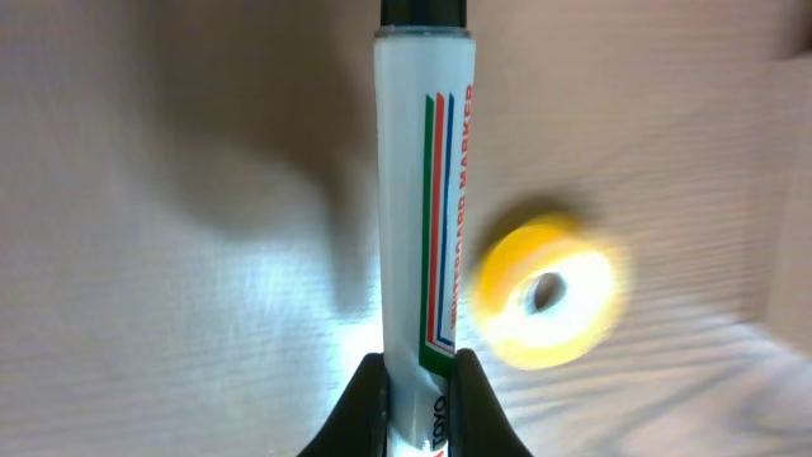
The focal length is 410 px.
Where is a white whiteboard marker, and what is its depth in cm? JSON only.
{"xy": [424, 43], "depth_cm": 6.0}
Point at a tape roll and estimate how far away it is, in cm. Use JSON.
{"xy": [539, 334], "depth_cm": 16.6}
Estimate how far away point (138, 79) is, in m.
0.121
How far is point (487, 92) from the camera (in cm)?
14.8
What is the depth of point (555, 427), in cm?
20.8
